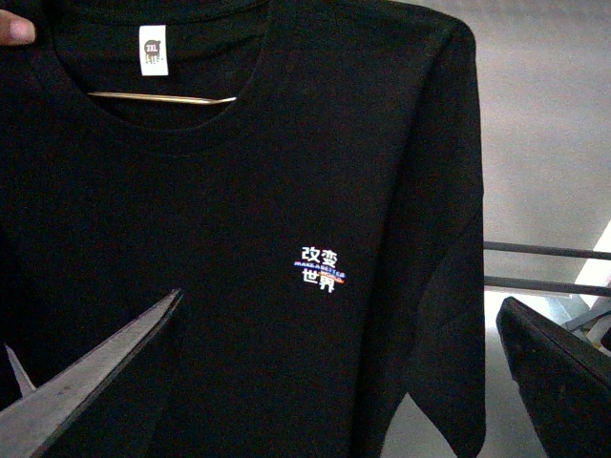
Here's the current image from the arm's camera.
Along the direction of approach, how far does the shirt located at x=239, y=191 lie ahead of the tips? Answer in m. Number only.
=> 0.175
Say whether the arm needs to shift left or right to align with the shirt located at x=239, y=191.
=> left
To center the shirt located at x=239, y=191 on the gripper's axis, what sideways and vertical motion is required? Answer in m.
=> left: 0.058; down: 0.044
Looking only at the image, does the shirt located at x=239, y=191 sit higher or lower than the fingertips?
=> higher
